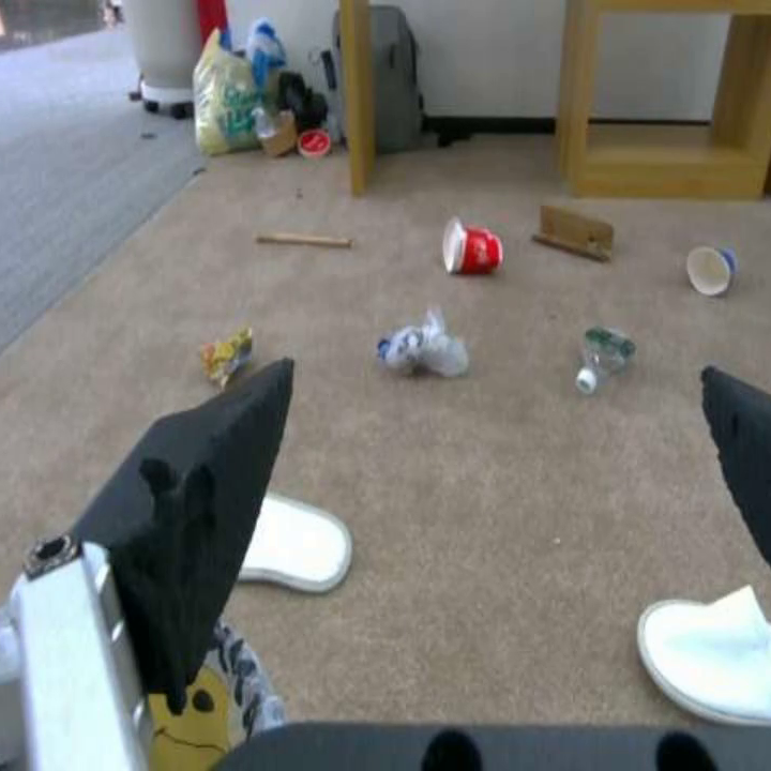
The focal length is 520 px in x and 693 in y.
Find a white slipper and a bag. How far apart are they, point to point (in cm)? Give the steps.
White slipper: pixel (298, 549), depth: about 64.0 cm
Bag: pixel (227, 94), depth: about 179.7 cm
Gap across the image: about 109.8 cm
Depth gap = 179.7 - 64.0 = 115.7 cm
Distance = sqrt(gap across the image^2 + depth gap^2) = sqrt(109.8^2 + 115.7^2) = 159.5 cm
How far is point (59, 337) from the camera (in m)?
1.008
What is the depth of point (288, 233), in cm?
131.8
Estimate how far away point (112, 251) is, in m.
1.292
